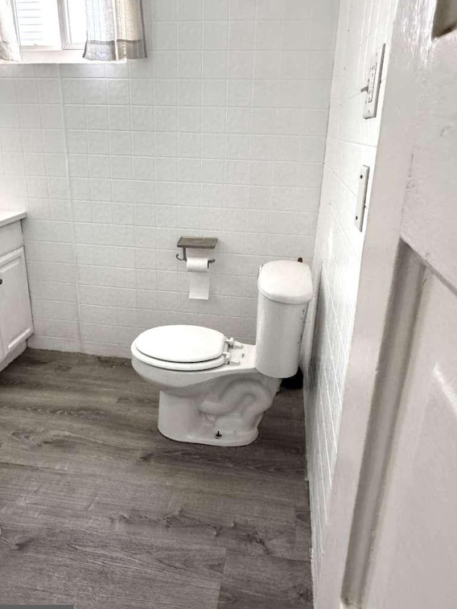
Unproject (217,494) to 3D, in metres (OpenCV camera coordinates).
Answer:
(-0.04, 0.73, 1.80)

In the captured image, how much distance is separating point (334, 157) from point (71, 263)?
60.7 inches

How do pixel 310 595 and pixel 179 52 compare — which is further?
pixel 179 52

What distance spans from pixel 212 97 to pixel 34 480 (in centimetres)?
185

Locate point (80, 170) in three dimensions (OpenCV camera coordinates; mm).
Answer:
(-769, -695, 2402)

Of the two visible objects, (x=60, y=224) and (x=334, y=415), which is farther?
(x=60, y=224)

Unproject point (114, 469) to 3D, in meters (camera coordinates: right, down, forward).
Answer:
(-0.46, 0.67, 1.90)

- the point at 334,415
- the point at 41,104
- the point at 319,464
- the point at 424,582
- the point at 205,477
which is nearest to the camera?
the point at 424,582

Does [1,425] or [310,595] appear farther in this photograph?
[1,425]

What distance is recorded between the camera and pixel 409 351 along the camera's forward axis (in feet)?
1.40

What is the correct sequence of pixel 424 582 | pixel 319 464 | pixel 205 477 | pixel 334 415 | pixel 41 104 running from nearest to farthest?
pixel 424 582 < pixel 334 415 < pixel 319 464 < pixel 205 477 < pixel 41 104

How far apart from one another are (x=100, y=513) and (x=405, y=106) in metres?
1.69

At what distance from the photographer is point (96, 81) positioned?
2227 millimetres

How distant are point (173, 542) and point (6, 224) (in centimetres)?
172

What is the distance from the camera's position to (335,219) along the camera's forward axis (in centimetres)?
164

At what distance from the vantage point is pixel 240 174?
7.60 ft

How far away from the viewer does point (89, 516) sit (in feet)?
5.49

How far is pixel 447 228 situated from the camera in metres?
0.32

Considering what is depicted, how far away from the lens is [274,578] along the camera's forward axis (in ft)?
4.88

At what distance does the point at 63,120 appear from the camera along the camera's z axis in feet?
7.60

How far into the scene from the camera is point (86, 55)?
6.73 feet

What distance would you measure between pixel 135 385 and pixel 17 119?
4.94 feet

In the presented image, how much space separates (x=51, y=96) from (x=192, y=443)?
5.94 feet
